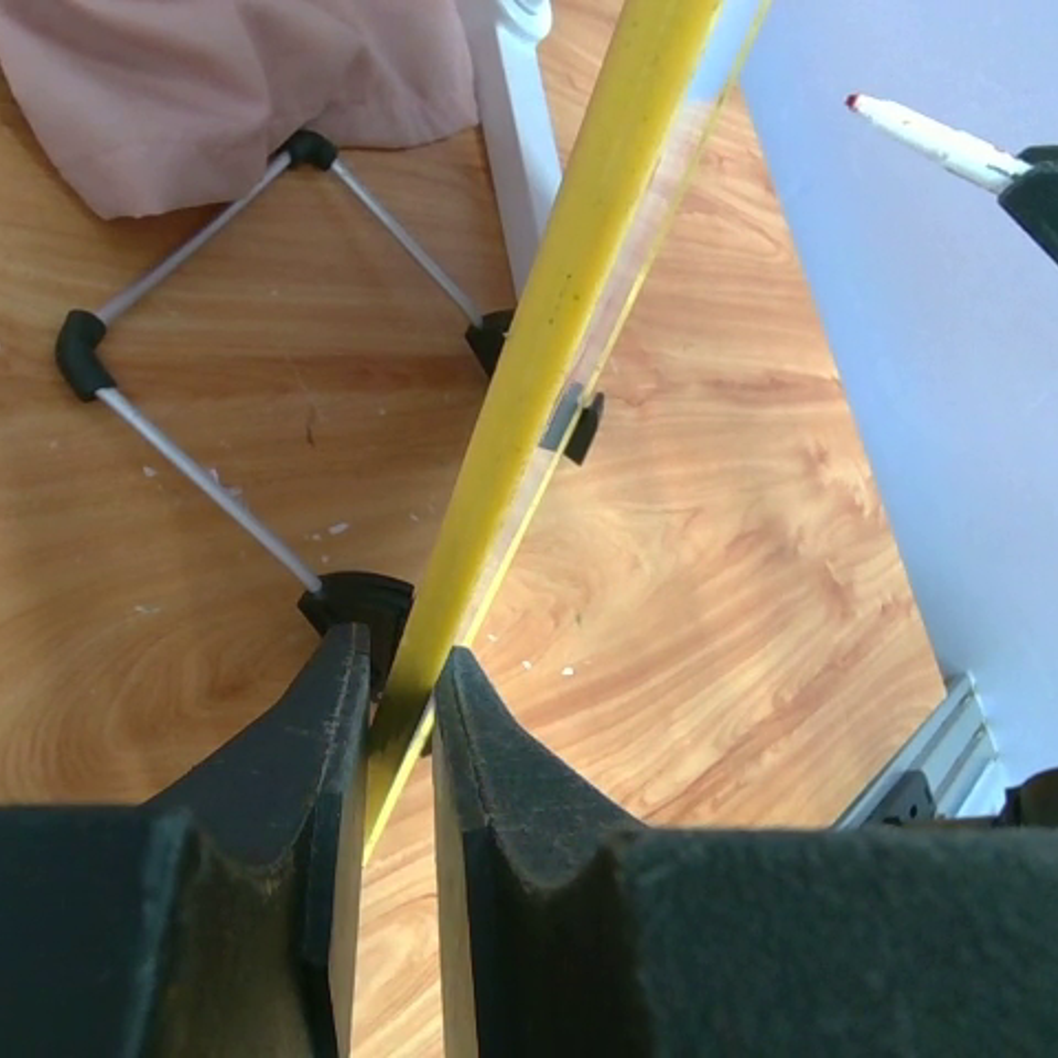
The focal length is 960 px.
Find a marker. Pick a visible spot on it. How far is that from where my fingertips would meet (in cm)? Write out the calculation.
Where the fingertips would meet: at (400, 657), depth ~ 14.9 cm
Marker: at (955, 148), depth ~ 25.4 cm
Forward = object depth - fingertip depth = 25.4 - 14.9 = 10.5 cm
Right of the fingertips ~ 15.0 cm
Down from the fingertips ~ -12.4 cm
Straight-line distance = sqrt(forward**2 + right**2 + down**2) = sqrt(10.5**2 + 15.0**2 + (-12.4)**2) = 22.1 cm
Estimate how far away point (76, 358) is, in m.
0.256
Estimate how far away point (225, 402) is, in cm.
29.4
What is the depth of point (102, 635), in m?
0.244
